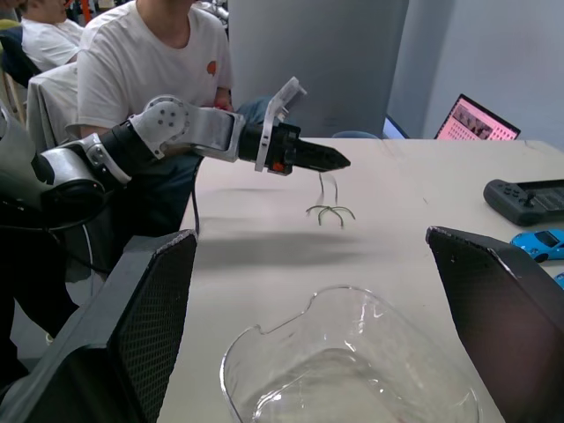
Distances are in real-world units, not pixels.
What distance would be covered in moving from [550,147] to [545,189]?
30.0 cm

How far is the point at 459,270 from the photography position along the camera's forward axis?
3.38 inches

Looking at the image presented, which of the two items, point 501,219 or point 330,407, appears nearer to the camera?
point 330,407

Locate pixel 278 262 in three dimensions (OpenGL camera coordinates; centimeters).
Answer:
(-0.7, -6.4, -44.7)

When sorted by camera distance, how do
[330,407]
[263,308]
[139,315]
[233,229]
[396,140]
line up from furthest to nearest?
[396,140] → [233,229] → [263,308] → [330,407] → [139,315]

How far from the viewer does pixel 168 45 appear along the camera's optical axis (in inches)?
34.01

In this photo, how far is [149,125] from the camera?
0.399 metres

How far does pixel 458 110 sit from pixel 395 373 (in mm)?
988

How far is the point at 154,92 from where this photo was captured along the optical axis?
87.2cm

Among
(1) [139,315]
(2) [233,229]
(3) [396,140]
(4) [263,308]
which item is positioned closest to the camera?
(1) [139,315]

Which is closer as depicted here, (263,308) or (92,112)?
(263,308)

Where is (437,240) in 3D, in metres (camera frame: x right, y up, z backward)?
(0.043, -0.008, -0.098)

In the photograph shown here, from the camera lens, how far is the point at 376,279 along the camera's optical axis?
42.2cm

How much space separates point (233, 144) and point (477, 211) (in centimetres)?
40.1

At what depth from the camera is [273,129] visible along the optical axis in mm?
421

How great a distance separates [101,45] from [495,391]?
0.969m

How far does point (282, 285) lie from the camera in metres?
0.413

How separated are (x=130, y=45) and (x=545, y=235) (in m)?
0.919

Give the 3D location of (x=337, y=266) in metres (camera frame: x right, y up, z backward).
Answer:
(0.068, -0.069, -0.442)

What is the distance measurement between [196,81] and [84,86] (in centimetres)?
26.5

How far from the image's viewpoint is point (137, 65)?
2.750ft

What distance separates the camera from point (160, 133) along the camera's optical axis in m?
0.405

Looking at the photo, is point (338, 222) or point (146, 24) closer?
point (338, 222)
